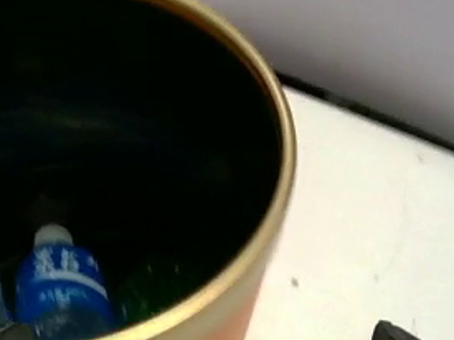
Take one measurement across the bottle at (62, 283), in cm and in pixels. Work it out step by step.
True span ≈ 5.6 cm
Opposite edges: (18, 294), (101, 274)
Span in the image = sqrt((101 - 18)^2 + (294 - 274)^2) = 85 px
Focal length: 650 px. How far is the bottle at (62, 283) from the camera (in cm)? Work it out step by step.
Depth = focal length * true span / span in the image = 650 * 5.6 / 85 = 42.8 cm
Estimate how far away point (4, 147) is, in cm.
39.2
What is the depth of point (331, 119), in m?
0.66
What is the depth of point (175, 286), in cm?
44.2
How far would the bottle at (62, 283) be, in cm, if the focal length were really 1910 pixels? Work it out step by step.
Depth = focal length * true span / span in the image = 1910 * 5.6 / 85 = 125.8 cm
